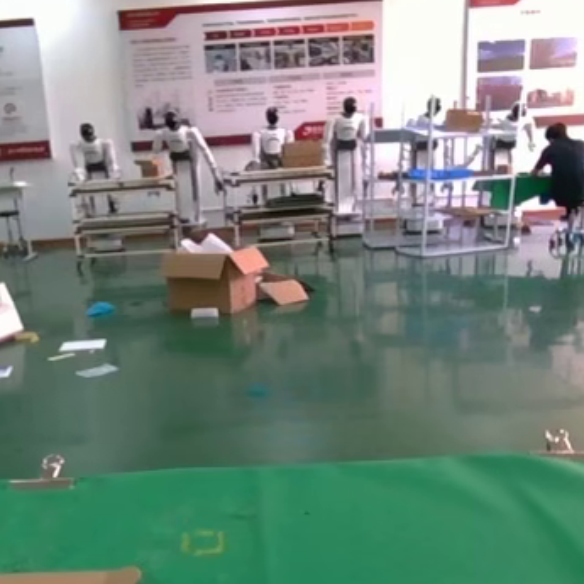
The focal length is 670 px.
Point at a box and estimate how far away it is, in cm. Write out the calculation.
Position in the image: (202, 280)
Opposite edges: (169, 284), (256, 279)
Size in pixels = √((256 - 169)² + (284 - 279)²) = 87 px
Actual size ≈ 60.8 cm
Distance = focal length · actual size / size in pixels = 670 · 60.8 / 87 = 468.2 cm
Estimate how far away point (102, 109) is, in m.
6.32
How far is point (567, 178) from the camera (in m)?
5.58
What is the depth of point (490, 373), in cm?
350.0
